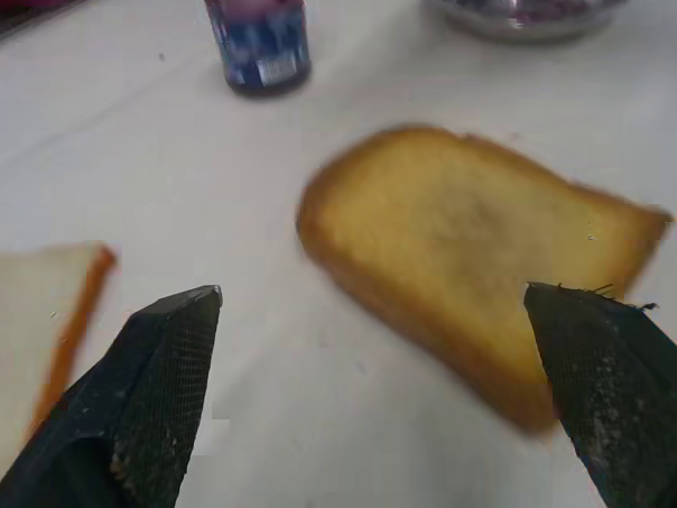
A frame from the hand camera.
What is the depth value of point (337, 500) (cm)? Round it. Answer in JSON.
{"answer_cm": 14}
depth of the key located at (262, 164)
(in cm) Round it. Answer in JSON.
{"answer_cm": null}
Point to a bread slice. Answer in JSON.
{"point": [483, 259]}
